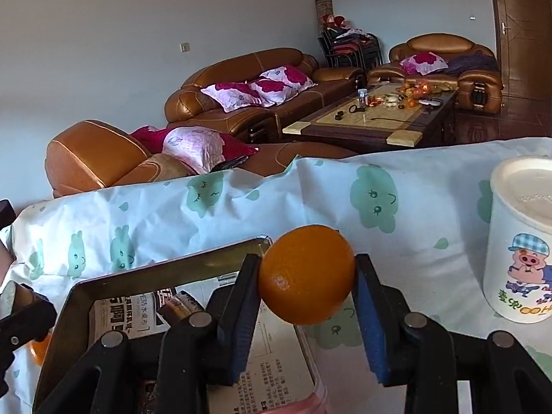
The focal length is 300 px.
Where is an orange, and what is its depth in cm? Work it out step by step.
Position in the image: (307, 270)
Opposite edges: (268, 248), (345, 298)
Apparent size = √((345 − 268)² + (298 − 248)²) = 92 px
Physical size ≈ 3.4 cm
Depth = focal length × physical size / apparent size = 300 × 3.4 / 92 = 11.1 cm
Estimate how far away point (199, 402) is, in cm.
4.8
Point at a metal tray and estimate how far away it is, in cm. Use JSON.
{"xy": [74, 314], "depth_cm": 19.2}
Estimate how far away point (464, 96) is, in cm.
272.9
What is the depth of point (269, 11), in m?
3.33
